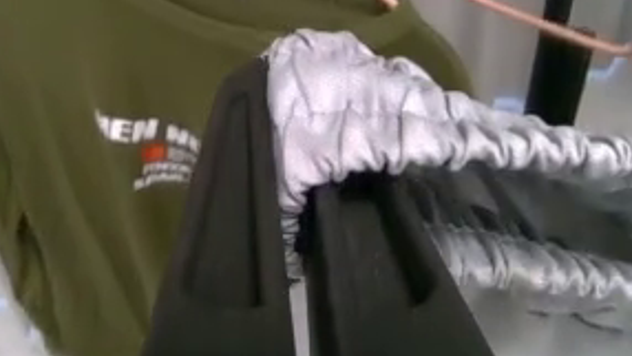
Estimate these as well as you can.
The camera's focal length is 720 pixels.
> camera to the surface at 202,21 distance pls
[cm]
The surface at 202,21 sits about 40 cm away.
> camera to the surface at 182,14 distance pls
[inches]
About 16 in.
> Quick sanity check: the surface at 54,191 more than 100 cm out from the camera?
No.
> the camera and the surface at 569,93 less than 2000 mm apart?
Yes.
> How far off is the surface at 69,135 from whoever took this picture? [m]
It's roughly 0.49 m from the lens.
